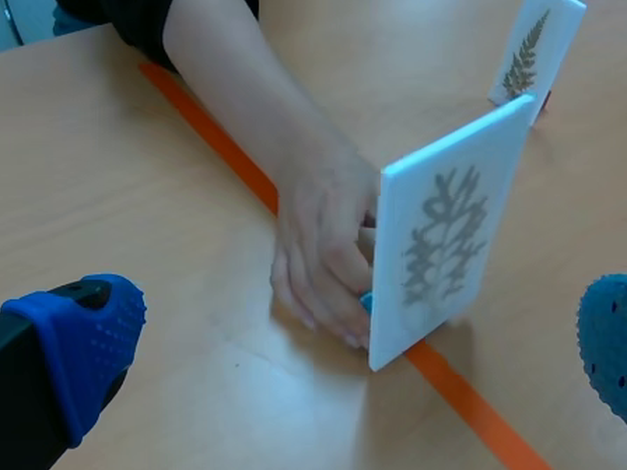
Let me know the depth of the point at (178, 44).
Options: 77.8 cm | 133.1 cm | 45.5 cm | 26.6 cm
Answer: 45.5 cm
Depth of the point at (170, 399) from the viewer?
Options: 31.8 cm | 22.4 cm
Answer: 31.8 cm
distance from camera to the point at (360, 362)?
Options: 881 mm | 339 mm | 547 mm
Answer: 339 mm
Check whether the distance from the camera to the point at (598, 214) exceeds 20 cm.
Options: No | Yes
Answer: Yes
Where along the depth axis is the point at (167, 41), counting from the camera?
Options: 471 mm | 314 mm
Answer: 471 mm
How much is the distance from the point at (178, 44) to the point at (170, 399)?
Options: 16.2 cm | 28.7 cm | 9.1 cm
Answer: 28.7 cm
